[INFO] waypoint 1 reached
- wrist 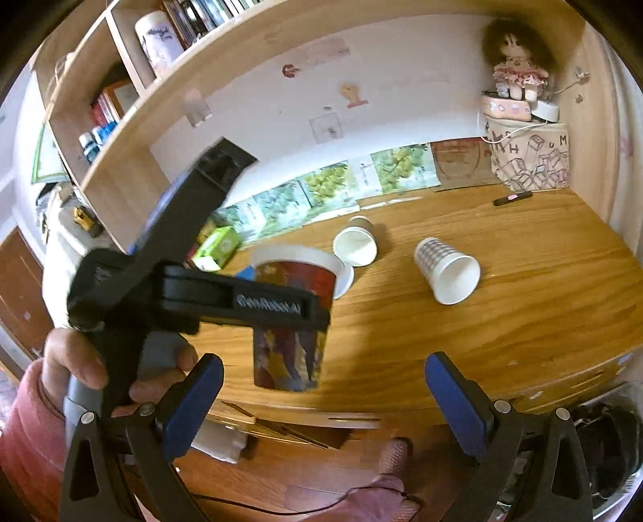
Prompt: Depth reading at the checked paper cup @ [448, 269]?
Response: 0.276 meters.

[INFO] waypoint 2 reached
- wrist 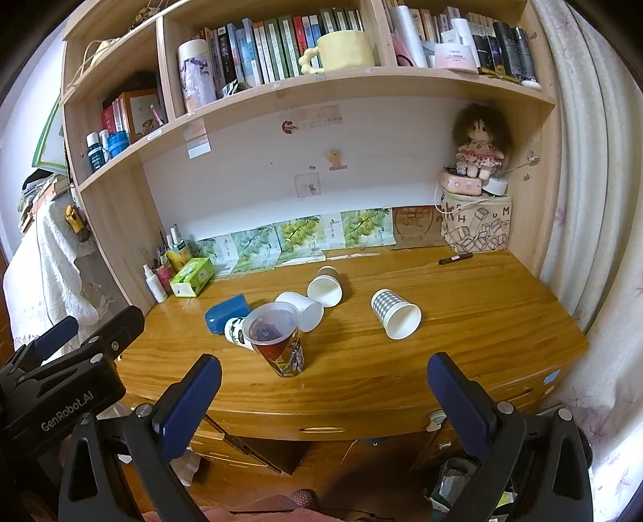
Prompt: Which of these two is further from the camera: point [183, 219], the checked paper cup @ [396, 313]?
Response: Point [183, 219].

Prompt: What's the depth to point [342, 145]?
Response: 0.600 meters.

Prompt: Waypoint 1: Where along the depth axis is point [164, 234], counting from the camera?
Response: 0.089 meters.

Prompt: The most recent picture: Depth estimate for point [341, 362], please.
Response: 0.407 meters.

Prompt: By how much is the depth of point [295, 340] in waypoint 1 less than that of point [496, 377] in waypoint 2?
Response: 0.125 meters.

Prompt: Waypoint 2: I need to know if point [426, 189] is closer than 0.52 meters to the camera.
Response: No.

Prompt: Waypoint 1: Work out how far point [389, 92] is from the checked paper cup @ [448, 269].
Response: 0.443 meters.

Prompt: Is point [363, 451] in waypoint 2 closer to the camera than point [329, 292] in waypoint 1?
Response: No.

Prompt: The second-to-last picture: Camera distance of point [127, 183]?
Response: 0.513 meters.

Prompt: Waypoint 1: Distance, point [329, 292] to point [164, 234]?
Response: 0.145 meters.

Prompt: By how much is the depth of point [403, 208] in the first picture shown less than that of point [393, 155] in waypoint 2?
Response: 0.098 meters.

